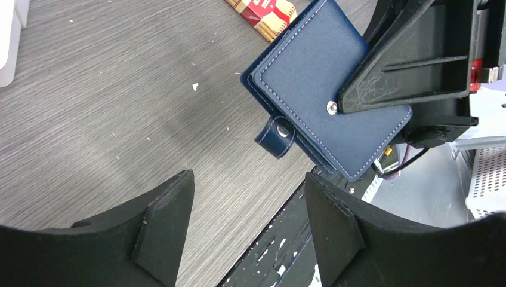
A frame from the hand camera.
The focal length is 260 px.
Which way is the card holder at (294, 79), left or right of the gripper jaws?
Right

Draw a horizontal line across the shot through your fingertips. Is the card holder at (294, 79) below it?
No

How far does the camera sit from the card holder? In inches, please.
Approximately 6.0 inches

